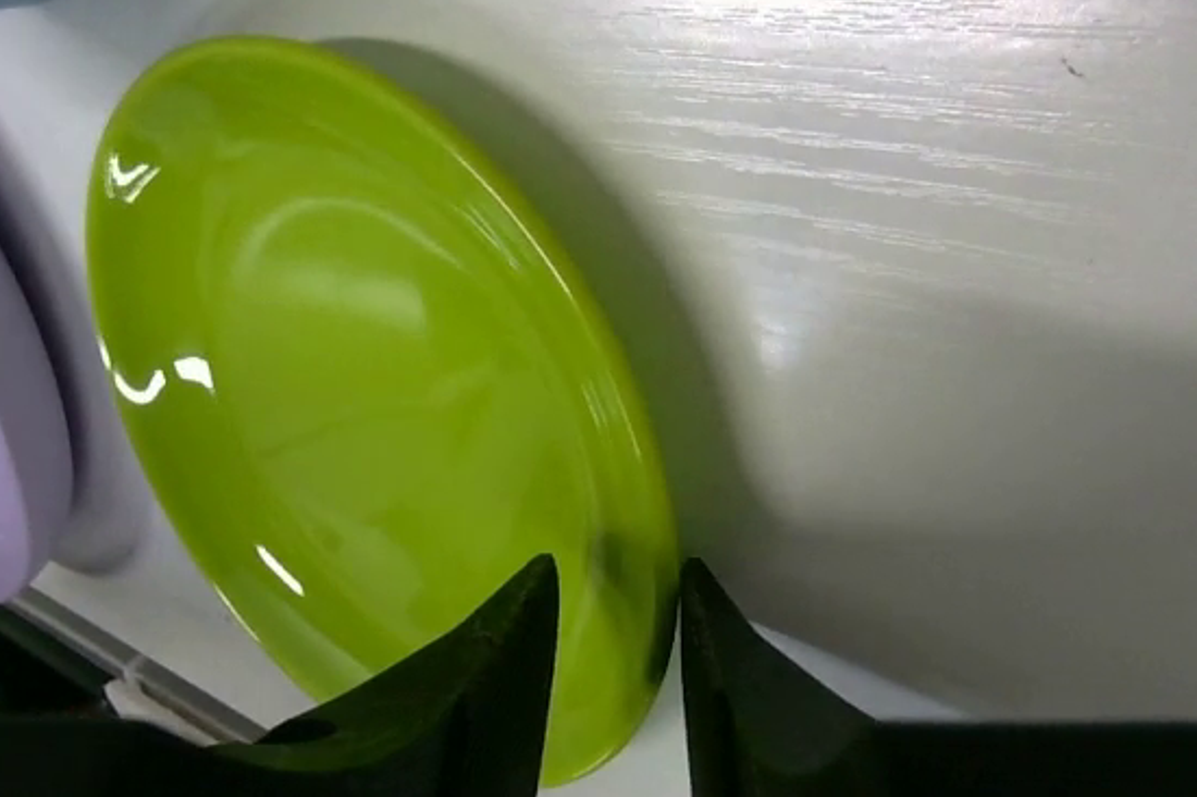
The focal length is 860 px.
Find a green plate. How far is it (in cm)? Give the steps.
Pixel: (381, 408)
Endpoints: (198, 43), (566, 780)
Size in the image = √((566 − 198)² + (780 − 43)²) = 824 px
Physical size ≈ 15.2 cm
Distance = focal length × physical size ÷ size in the image = 860 × 15.2 ÷ 824 = 15.9 cm
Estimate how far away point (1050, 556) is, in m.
0.115
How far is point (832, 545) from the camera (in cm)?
13.2
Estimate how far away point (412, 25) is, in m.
0.133
